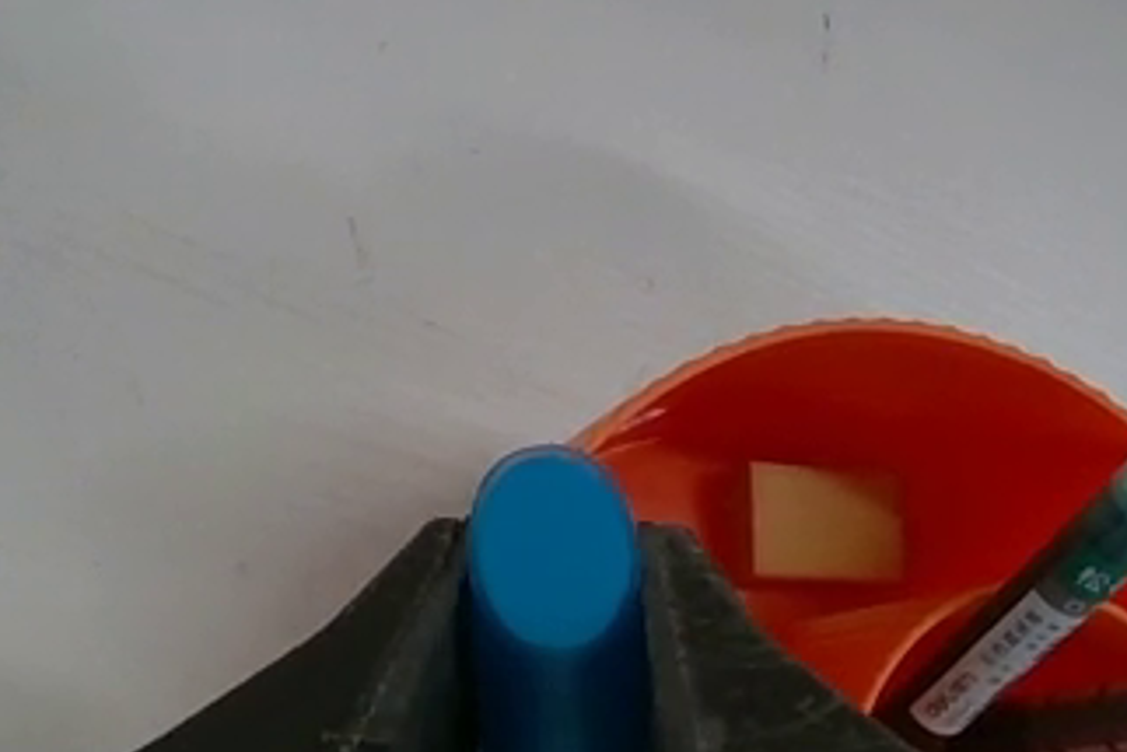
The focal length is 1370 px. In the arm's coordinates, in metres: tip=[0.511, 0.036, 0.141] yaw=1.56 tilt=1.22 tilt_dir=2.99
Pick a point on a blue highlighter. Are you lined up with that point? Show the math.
Blue highlighter: at (554, 575)
Going straight down, the gripper lands at: (562, 549)
Error right in the picture ≈ -0.007 m
Error up in the picture ≈ -0.006 m
Picture right, in the arm's axes = (cos(yaw), sin(yaw)) = (cos(1.56), sin(1.56)) = (0.011, 1.000)
Picture up, in the arm's axes = (-sin(yaw), cos(yaw)) = (-1.000, 0.011)
Move = error right × picture right + error up × picture up = -0.007 × (0.011, 1.000) + (-0.006) × (-1.000, 0.011) = (0.006, -0.007) m
Goal = tip + move = (0.511, 0.036) + (0.006, -0.007) = (0.517, 0.029) m
Length of the move = √(0.006² + (-0.007)²) = 0.009 m
Lined up (within 0.02 m)? 0.009 < 0.02, so yes
